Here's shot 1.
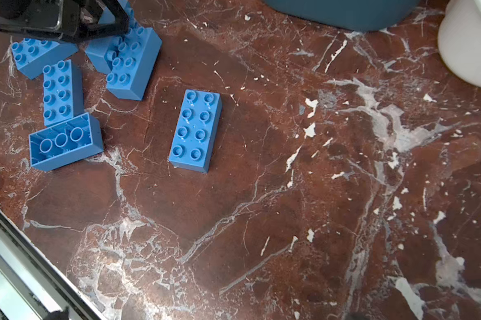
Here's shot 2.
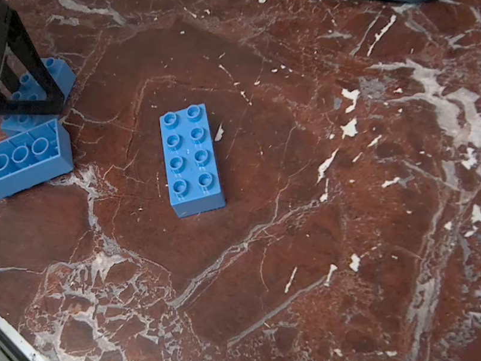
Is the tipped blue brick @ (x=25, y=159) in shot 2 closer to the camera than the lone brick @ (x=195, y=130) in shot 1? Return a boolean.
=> false
